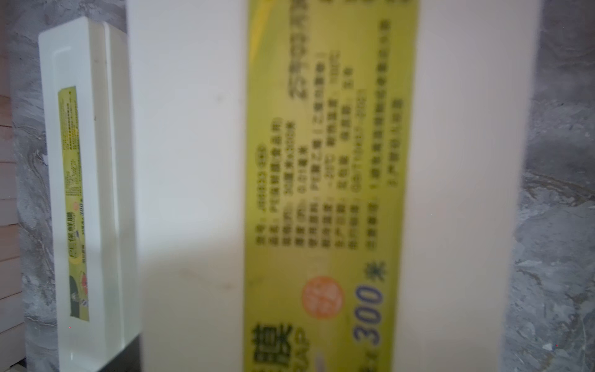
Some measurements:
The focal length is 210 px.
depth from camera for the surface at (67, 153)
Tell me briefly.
That's 7.8 in.
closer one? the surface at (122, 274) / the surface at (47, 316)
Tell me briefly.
The surface at (122, 274) is the nearer one.
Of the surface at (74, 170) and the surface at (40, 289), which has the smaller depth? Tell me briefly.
Going with the surface at (74, 170).
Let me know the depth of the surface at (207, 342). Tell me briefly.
It's about 2.0 in away.
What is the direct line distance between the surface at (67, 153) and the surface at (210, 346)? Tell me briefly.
9.8 in
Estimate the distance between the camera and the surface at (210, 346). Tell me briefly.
Roughly 2.0 in.
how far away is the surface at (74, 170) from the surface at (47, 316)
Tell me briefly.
It comes to 13.7 in.
